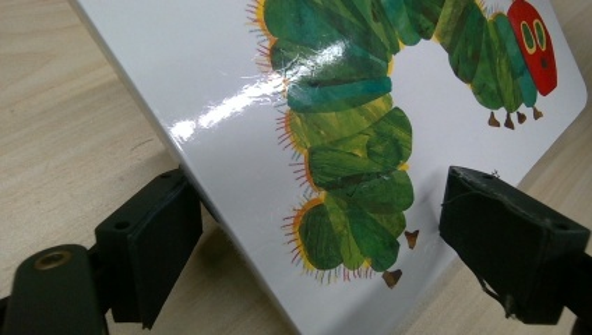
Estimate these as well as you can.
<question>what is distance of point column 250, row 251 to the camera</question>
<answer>around 2.9 inches</answer>
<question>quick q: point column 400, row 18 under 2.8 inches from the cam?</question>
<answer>no</answer>
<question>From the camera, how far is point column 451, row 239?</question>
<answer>around 3.6 inches</answer>
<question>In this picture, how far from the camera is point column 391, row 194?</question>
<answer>around 3.5 inches</answer>
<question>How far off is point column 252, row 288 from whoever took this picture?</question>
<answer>around 4.0 inches</answer>
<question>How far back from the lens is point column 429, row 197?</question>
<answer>around 3.8 inches</answer>
